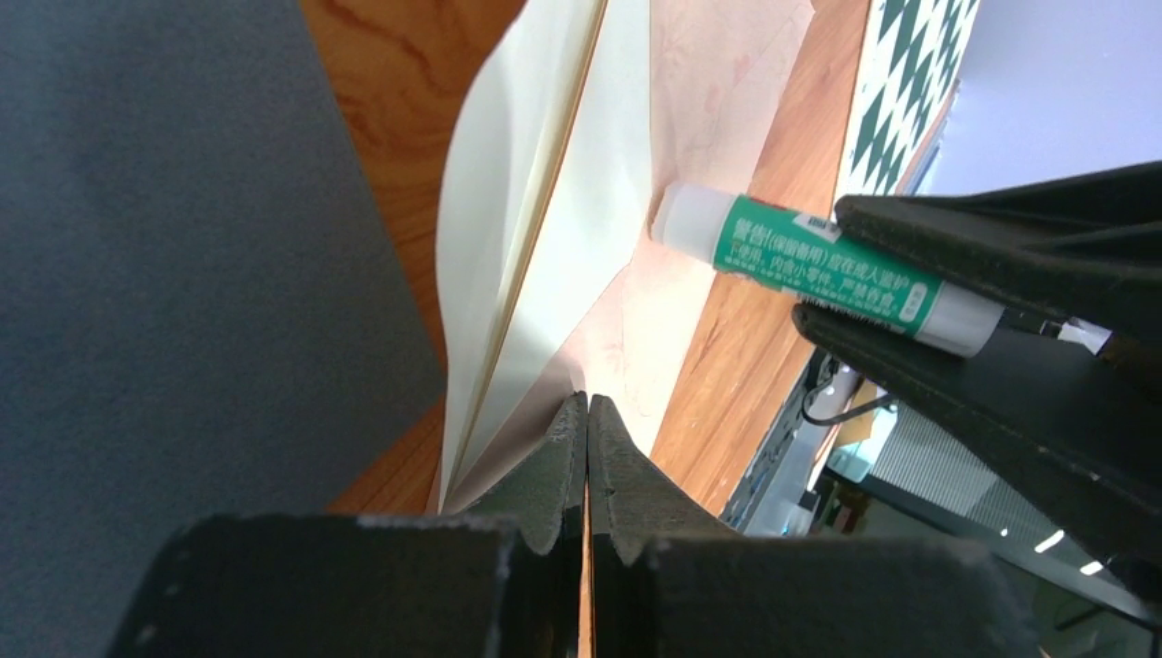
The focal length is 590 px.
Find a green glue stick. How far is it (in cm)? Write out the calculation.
Pixel: (776, 246)
Edge pixels: (661, 205), (995, 324)
Size in the image = sqrt((995 - 661)^2 + (324 - 205)^2) = 355 px
Physical size ≈ 7.6 cm
Depth = focal length * physical size / size in the image = 590 * 7.6 / 355 = 12.6 cm
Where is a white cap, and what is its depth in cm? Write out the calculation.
Pixel: (695, 206)
Edge pixels: (679, 249), (703, 186)
Size in the image = sqrt((703 - 679)^2 + (249 - 186)^2) = 67 px
Physical size ≈ 1.6 cm
Depth = focal length * physical size / size in the image = 590 * 1.6 / 67 = 14.1 cm
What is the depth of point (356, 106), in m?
0.07
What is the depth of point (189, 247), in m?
0.06
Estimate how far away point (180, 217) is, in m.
0.06
